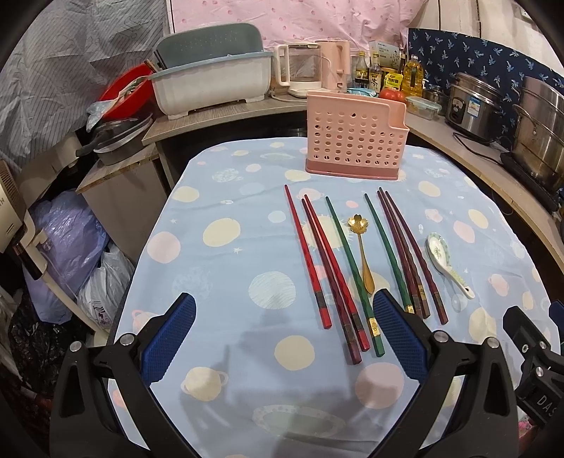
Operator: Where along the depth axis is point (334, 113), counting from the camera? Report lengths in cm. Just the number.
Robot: 30.6
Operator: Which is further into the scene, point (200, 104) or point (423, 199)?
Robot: point (200, 104)
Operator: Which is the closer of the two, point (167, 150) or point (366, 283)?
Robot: point (366, 283)
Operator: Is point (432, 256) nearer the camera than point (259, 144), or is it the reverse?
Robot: point (432, 256)
